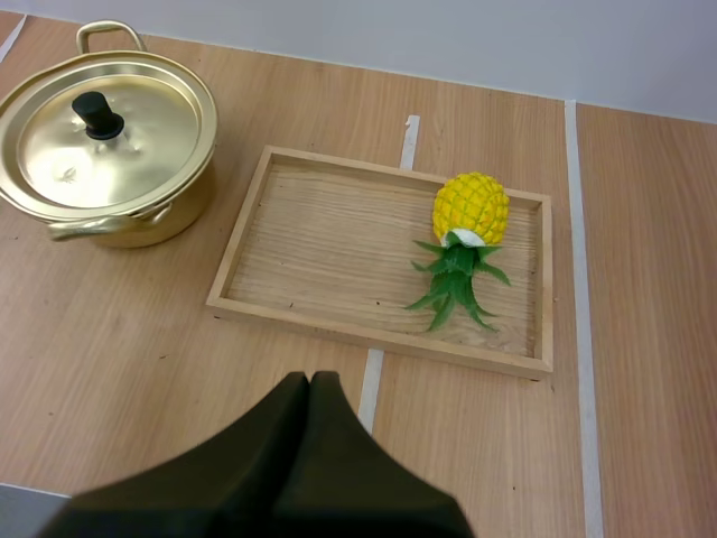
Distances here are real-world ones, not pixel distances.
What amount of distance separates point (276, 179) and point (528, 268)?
0.772ft

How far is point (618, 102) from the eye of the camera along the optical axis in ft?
1.502

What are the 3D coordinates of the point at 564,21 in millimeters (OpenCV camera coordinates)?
(184, -230, 394)

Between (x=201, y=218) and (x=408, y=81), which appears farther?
(x=408, y=81)

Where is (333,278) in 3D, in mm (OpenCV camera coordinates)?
(-25, 4, 355)

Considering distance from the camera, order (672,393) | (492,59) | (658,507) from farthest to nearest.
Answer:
(492,59)
(672,393)
(658,507)

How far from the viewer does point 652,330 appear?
35.6 cm

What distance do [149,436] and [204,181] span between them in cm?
20.1

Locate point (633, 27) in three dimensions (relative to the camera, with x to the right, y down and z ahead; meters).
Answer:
(0.243, -0.222, 0.388)

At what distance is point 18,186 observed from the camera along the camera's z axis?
0.307 metres

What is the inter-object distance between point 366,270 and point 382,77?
0.780ft

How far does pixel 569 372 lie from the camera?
338 mm

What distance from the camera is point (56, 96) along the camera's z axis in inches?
13.67

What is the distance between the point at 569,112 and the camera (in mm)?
458

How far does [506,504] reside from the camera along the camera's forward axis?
0.971ft

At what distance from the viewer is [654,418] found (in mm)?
325

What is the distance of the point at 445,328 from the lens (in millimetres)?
341

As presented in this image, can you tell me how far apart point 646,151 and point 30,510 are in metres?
0.600

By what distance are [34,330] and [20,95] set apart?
0.186 metres

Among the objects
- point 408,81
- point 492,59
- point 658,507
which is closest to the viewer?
point 658,507

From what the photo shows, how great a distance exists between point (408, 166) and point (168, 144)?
212mm

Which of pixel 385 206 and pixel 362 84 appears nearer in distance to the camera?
pixel 385 206

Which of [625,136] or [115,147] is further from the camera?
[625,136]
